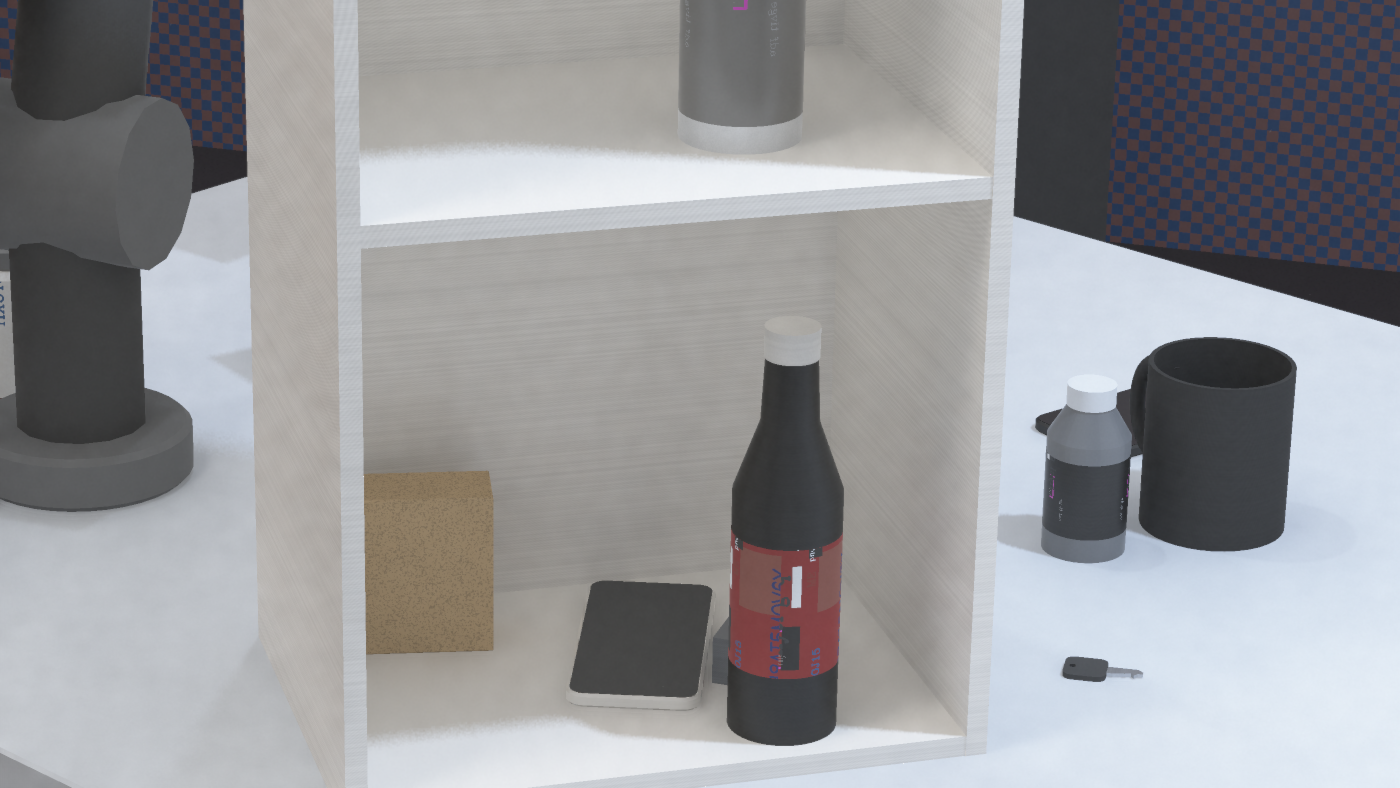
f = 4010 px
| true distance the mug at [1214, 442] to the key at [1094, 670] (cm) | 21 |
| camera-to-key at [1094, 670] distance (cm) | 228 |
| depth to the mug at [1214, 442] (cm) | 242 |
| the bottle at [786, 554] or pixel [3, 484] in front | bottle at [786, 554] |
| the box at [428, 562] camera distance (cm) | 225 |
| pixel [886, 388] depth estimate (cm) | 226 |
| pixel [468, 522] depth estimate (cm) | 224 |
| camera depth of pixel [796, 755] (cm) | 216 |
